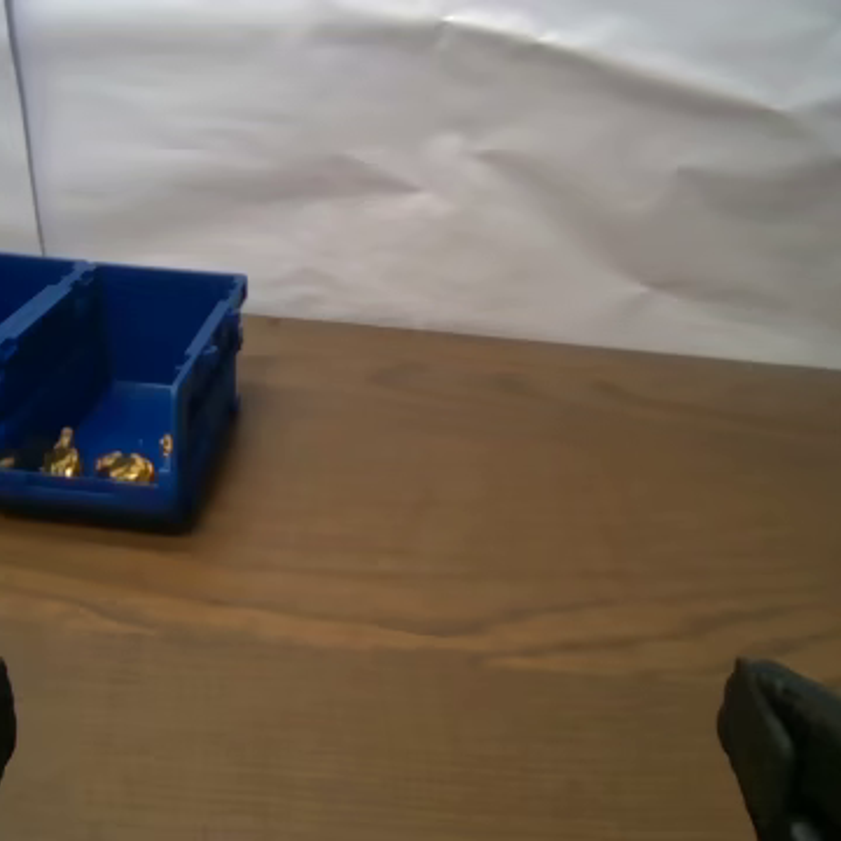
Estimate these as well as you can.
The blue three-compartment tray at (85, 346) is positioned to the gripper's left.
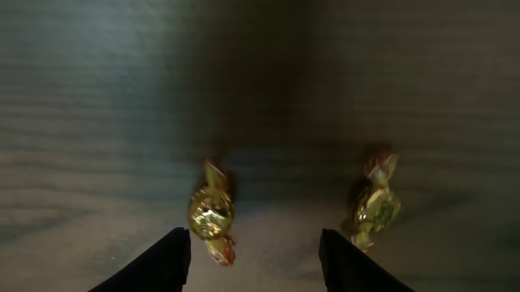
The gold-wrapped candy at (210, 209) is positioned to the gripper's left.
